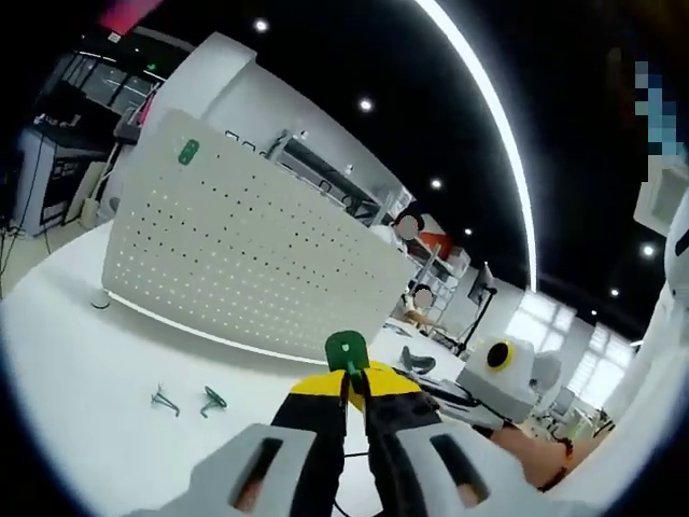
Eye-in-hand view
Let me know the depth of pixel [369, 151].
A. 0.55 meters
B. 0.99 meters
C. 3.22 meters
D. 1.78 meters
C
Which object lies further away from the lens, pixel [195, 194] or pixel [441, 240]?
A. pixel [195, 194]
B. pixel [441, 240]
B
Which one is more distant from the lens: pixel [390, 337] or pixel [477, 392]?
A. pixel [477, 392]
B. pixel [390, 337]
B
Camera-to-pixel [444, 313] range?
A. 5.04 meters
B. 8.55 meters
A
Estimate the distance from the camera to pixel [432, 270].
A. 14.45 meters
B. 8.30 meters
C. 4.76 meters
C
what's the real distance pixel [444, 313] to pixel [432, 270]
A. 0.62 meters
B. 1.17 meters
C. 0.33 meters
D. 0.17 meters
B
